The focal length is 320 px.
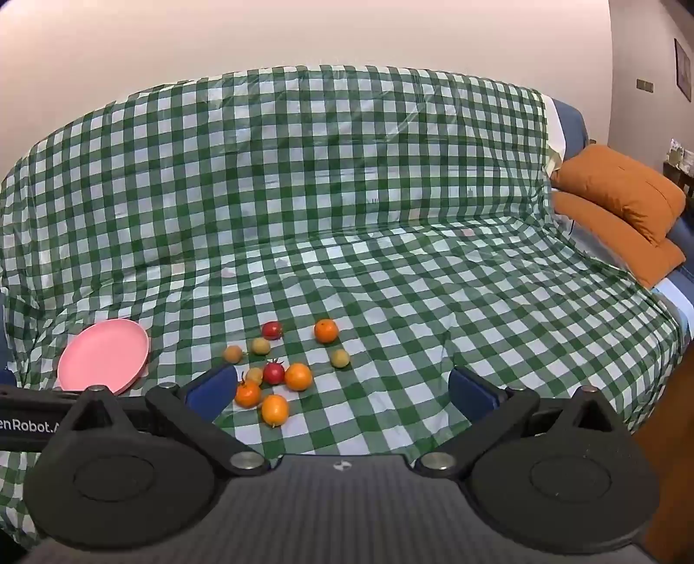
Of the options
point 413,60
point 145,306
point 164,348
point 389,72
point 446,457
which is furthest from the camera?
point 413,60

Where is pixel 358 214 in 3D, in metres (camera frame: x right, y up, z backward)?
(0.041, 0.190, -0.800)

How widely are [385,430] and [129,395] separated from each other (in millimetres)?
387

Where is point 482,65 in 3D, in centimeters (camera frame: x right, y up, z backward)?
(47.2, 76.2, -82.9)

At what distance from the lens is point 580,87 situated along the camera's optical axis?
0.948 m

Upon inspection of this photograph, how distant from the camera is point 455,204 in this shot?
856mm

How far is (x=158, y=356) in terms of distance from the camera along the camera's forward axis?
18.98 inches

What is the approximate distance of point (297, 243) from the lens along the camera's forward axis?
0.776 meters

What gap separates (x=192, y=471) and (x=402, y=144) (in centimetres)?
83.5

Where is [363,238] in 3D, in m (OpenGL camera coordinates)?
(0.050, 0.126, -0.788)

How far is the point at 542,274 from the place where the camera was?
65.6 centimetres

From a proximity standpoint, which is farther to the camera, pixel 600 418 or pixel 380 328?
pixel 380 328

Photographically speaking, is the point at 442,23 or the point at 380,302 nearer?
the point at 380,302

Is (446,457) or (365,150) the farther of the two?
(365,150)

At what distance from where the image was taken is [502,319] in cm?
54.6

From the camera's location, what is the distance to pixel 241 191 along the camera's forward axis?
0.693m

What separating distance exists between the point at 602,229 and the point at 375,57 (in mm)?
829

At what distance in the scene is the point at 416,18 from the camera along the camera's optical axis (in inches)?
28.16

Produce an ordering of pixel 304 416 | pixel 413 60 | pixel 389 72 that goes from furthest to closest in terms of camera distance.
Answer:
pixel 413 60
pixel 389 72
pixel 304 416

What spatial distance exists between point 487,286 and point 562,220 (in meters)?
0.449

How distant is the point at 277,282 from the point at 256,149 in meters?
0.307

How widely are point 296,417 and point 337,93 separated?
698 mm

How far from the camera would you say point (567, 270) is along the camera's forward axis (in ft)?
2.192
